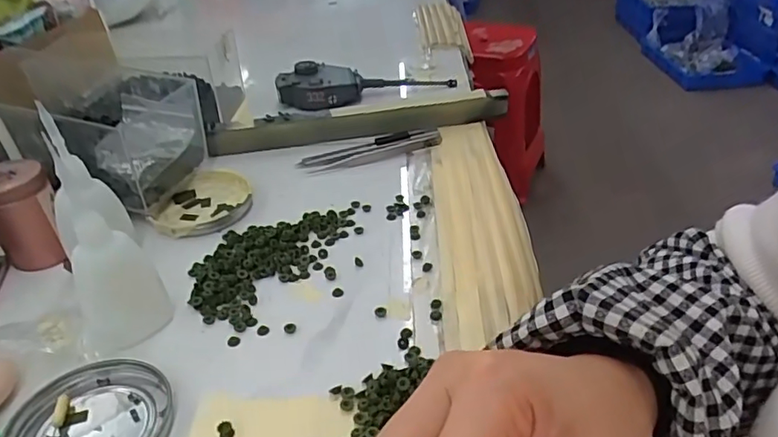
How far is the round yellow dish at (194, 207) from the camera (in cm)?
44.2
